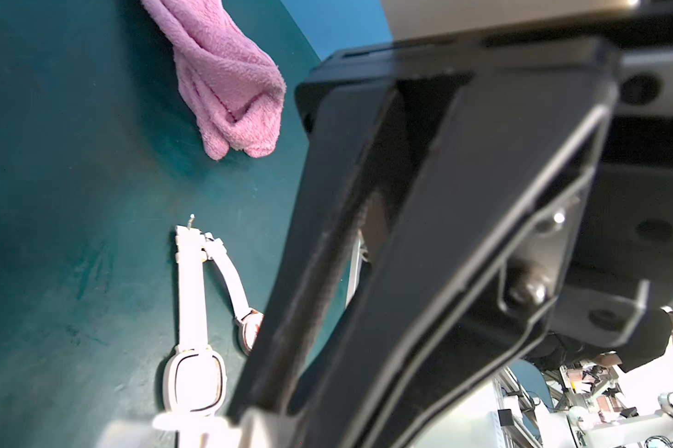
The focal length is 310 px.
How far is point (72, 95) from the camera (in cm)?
17.3
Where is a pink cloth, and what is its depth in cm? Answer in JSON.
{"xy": [231, 83], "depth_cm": 21.7}
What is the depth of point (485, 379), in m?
0.075
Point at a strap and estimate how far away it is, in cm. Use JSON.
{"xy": [191, 257], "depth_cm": 19.5}
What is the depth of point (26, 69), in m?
0.160
